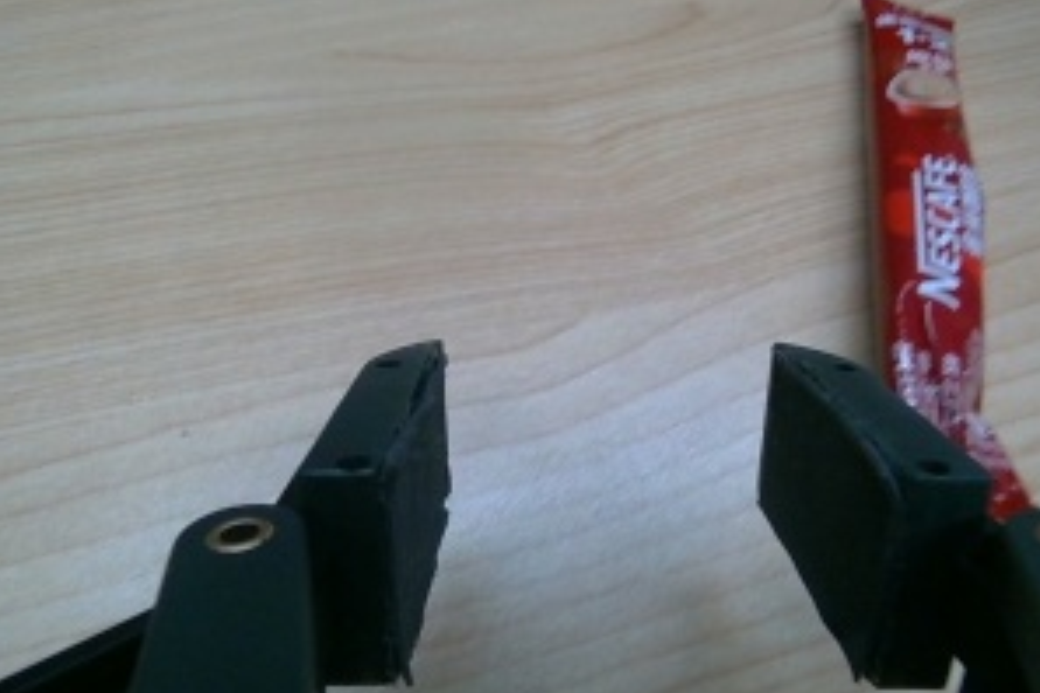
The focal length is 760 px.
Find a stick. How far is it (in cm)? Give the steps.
Pixel: (940, 257)
Endpoints: (875, 262), (983, 246)
Apparent size = sqrt((983 - 875)^2 + (262 - 246)^2) = 109 px
True size ≈ 2.0 cm
Distance from the camera = focal length * true size / apparent size = 760 * 2.0 / 109 = 13.9 cm
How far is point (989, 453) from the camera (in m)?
0.12
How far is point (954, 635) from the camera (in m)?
0.07
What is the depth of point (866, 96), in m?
0.19
